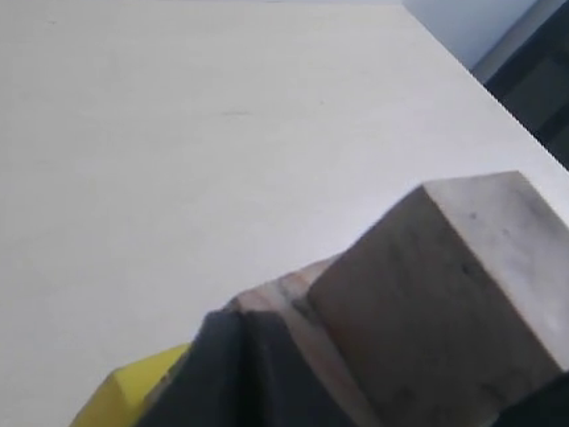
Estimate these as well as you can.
Let me know whether the spot at (93,250) is farther from the camera than 53 cm.
A: Yes B: No
B: No
Please determine whether the spot at (465,28) is closer to the camera than the spot at (200,353).
A: Yes B: No
B: No
Could you estimate how far the spot at (198,271) is from the camera?
A: 39.0 cm B: 14.6 cm C: 23.9 cm D: 63.9 cm
A: 39.0 cm
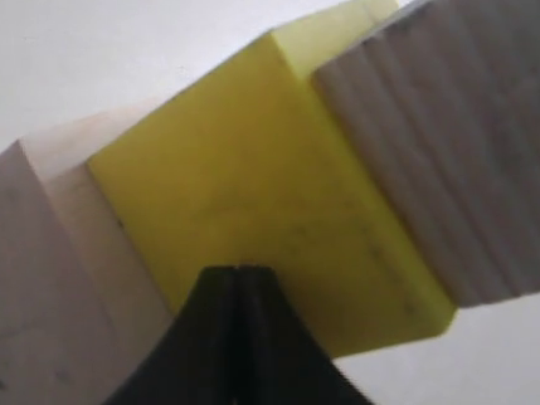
Let me know whether the spot at (67,252) is farther from the camera than 6.9 cm.
A: Yes B: No
A: Yes
Please determine whether the spot at (405,374) is closer to the camera than the spot at (494,164).
A: Yes B: No
B: No
Could you estimate how far the spot at (8,180) is from the camera?
A: 51.6 cm B: 12.6 cm C: 104.4 cm D: 25.5 cm
B: 12.6 cm
